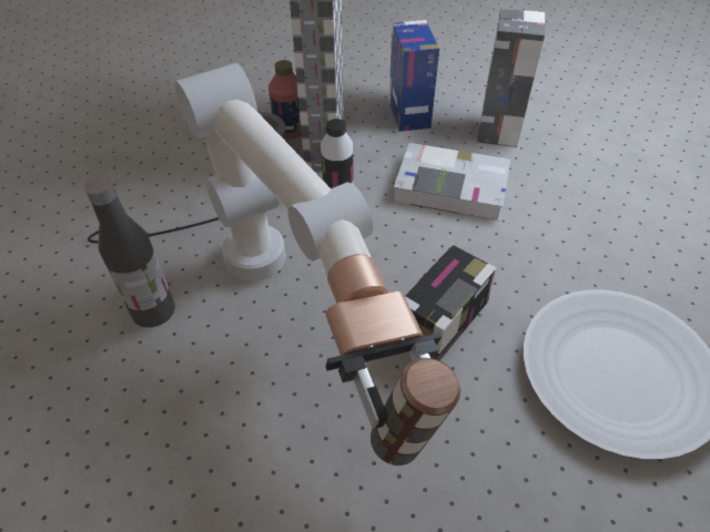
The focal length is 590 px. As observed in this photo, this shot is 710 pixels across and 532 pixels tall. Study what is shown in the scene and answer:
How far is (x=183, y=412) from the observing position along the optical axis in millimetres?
723

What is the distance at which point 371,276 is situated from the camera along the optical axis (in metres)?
0.611

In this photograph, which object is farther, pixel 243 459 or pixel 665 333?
pixel 665 333

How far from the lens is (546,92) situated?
1.172 m

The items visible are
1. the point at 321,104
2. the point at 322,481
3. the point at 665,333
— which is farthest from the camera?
the point at 321,104

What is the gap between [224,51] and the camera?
50.51 inches

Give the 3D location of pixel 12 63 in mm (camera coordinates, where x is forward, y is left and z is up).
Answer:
(1256, 728, 430)

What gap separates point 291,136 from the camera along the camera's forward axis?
1.074 metres

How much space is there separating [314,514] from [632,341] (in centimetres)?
46.6

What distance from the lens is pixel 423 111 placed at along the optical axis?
1064 millimetres

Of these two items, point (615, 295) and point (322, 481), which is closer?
point (322, 481)

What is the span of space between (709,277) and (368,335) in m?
0.574

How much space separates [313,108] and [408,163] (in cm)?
18.2

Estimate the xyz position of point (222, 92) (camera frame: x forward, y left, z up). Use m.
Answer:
(0.677, 0.152, 0.199)

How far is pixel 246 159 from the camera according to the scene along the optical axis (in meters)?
0.682

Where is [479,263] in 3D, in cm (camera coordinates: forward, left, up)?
(77.7, -16.4, 0.4)

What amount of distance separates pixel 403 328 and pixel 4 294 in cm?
60.5

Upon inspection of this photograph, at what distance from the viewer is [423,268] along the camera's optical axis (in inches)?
34.33

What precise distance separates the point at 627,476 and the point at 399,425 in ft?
1.048

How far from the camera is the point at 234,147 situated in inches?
27.02

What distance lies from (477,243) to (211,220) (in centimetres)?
41.8

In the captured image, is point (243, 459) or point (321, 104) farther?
point (321, 104)

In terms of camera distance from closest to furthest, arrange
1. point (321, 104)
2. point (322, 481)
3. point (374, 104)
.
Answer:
point (322, 481)
point (321, 104)
point (374, 104)
